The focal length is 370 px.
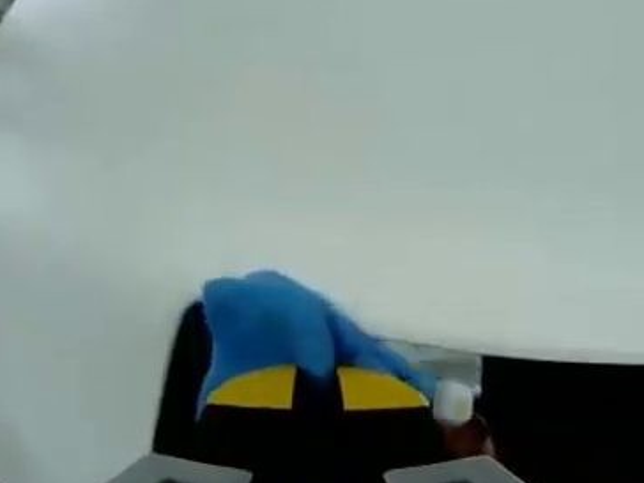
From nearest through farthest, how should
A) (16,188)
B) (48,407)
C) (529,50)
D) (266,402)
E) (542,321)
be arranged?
(266,402) → (542,321) → (529,50) → (48,407) → (16,188)

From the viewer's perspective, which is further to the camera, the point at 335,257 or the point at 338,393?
the point at 335,257

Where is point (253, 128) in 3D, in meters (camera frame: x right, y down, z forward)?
(-0.035, -0.058, 0.183)

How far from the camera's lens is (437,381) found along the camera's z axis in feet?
0.397

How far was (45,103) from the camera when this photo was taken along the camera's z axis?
10.02 inches

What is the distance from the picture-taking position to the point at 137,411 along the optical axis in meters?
0.162

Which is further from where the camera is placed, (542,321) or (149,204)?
(149,204)

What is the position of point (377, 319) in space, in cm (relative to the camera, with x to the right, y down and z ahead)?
(2.2, 3.1, 14.6)

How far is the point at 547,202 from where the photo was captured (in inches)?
5.46

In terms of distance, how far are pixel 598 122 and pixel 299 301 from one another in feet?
0.530

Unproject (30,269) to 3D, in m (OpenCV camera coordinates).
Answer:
(-0.206, 0.027, 0.206)

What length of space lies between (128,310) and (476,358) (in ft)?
0.550

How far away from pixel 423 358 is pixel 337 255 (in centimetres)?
5.6

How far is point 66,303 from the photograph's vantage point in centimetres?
19.0

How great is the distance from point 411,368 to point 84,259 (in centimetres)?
19.1

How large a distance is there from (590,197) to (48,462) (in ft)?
1.136

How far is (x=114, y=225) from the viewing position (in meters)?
0.193

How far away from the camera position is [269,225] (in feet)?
0.551

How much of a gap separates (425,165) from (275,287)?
0.085m

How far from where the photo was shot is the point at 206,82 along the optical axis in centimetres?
20.1

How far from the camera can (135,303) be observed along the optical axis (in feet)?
0.579

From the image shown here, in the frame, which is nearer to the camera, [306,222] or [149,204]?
[306,222]

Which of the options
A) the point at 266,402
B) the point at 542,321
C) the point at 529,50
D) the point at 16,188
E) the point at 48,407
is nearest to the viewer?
the point at 266,402
